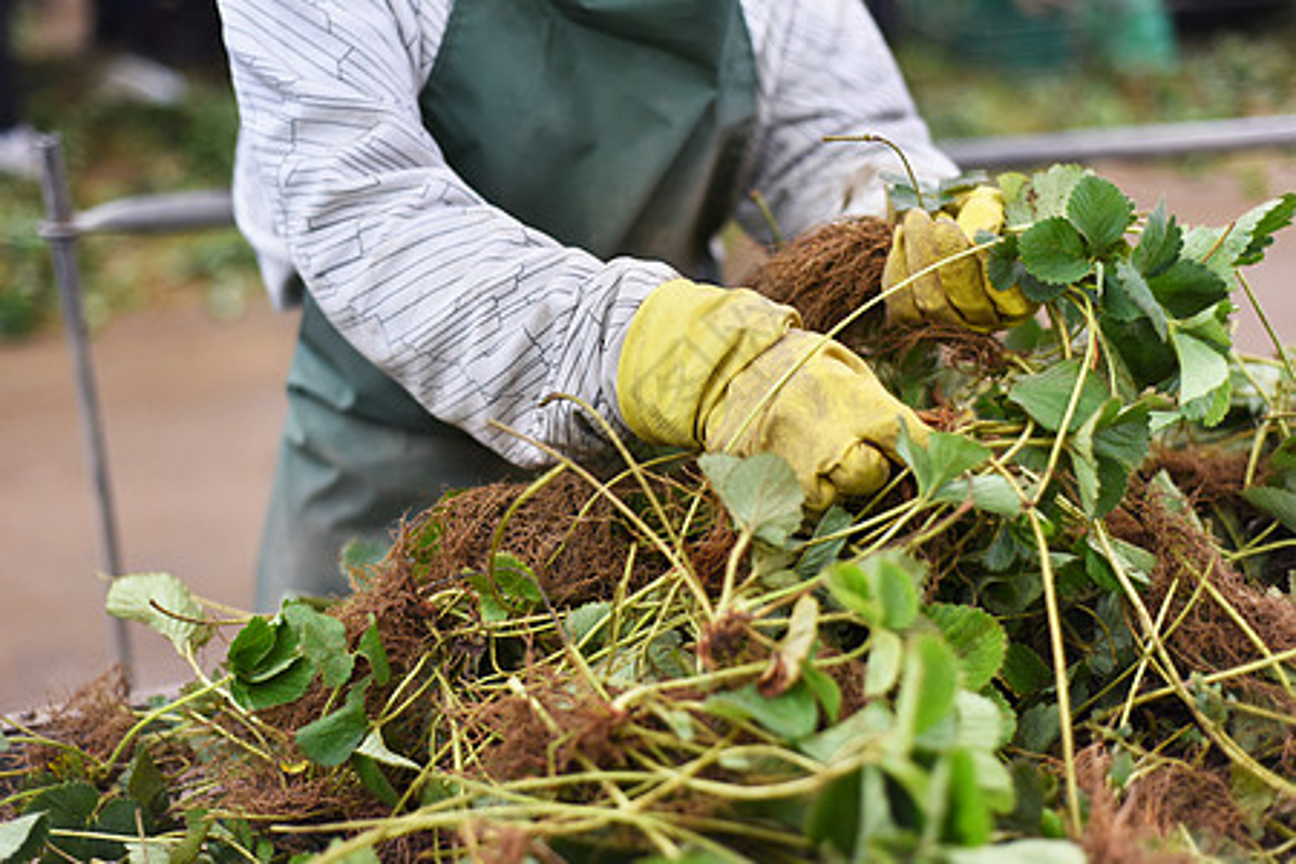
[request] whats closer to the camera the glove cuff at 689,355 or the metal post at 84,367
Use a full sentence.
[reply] Weighing the glove cuff at 689,355 against the metal post at 84,367 for camera distance, the nearer is the glove cuff.
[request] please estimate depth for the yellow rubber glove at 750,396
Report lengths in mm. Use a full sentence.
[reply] In camera coordinates, the yellow rubber glove at 750,396 has a depth of 1225 millimeters.
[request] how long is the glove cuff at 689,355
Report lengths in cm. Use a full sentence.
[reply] In real life, the glove cuff at 689,355 is about 11.0 centimeters long.
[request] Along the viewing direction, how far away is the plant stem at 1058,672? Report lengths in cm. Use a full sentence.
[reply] The plant stem at 1058,672 sits 109.8 centimeters from the camera.
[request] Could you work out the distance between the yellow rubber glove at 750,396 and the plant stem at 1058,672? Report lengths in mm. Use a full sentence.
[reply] The plant stem at 1058,672 lies at a distance from the yellow rubber glove at 750,396 of about 251 millimeters.
